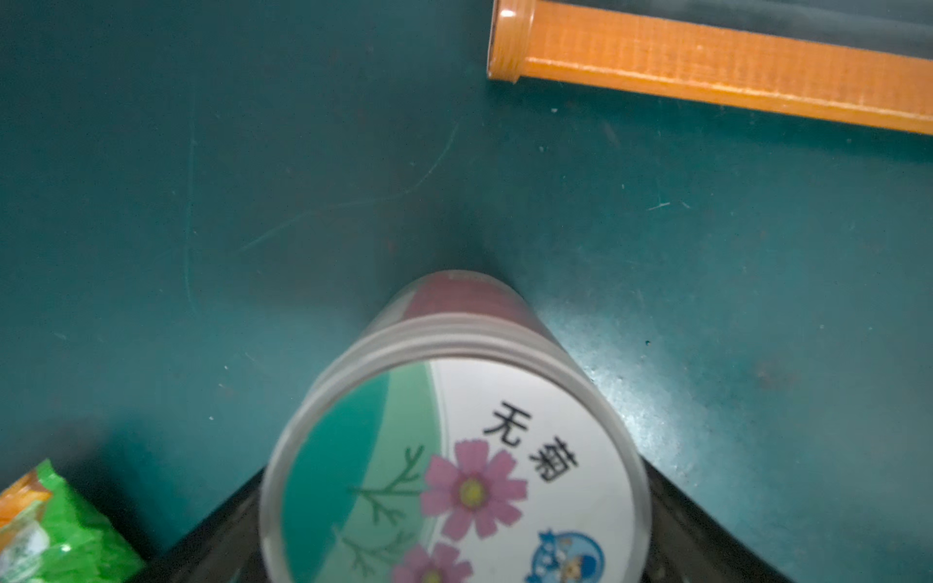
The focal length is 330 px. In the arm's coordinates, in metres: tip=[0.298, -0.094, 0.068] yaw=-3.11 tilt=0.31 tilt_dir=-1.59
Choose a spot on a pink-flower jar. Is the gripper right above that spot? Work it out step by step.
Pink-flower jar: pixel (455, 466)
Spot straight below the gripper: (461, 466)
Offset right in the image ≈ -0.001 m
Offset up in the image ≈ 0.021 m
Image right, in the arm's axes = (cos(yaw), sin(yaw)) = (cos(-3.11), sin(-3.11)) = (-1.000, -0.032)
Image up, in the arm's axes = (-sin(yaw), cos(yaw)) = (0.032, -1.000)
Move = offset right × image right + offset up × image up = -0.001 × (-1.000, -0.032) + 0.021 × (0.032, -1.000) = (0.002, -0.021) m
Target = tip + move = (0.298, -0.094) + (0.002, -0.021) = (0.300, -0.115) m
Length of the move = √(0.002² + (-0.021)²) = 0.021 m
Lined up (within 0.02 m)? 0.021 ≥ 0.02, so no
